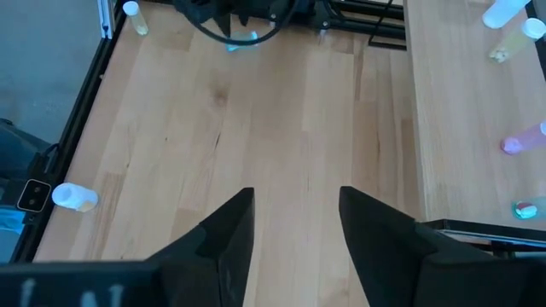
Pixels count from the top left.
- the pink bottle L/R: Right.
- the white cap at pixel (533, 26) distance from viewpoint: 346mm.
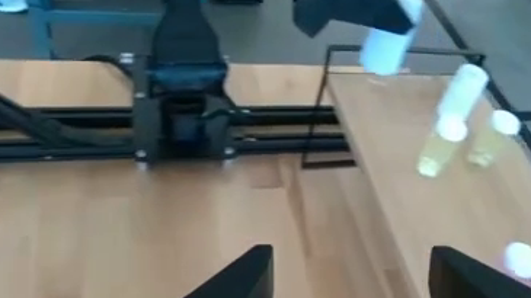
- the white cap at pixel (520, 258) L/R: Right.
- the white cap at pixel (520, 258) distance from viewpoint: 344mm.
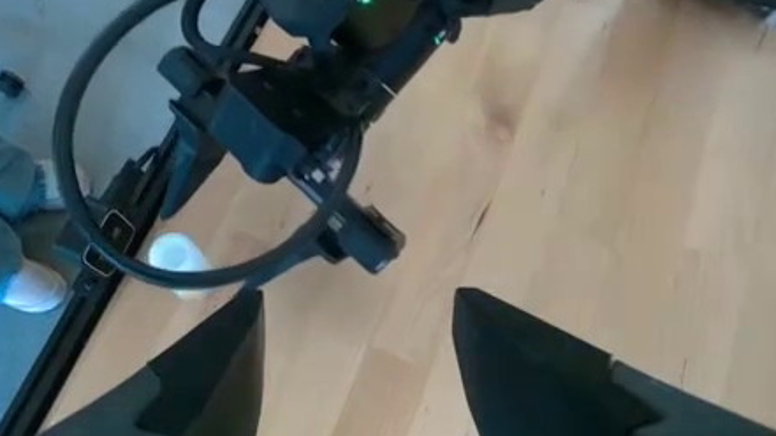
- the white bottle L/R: Left.
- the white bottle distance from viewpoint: 382mm.
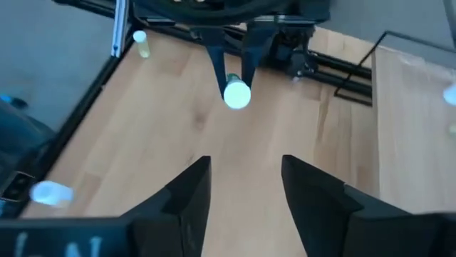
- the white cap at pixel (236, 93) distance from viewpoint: 232mm.
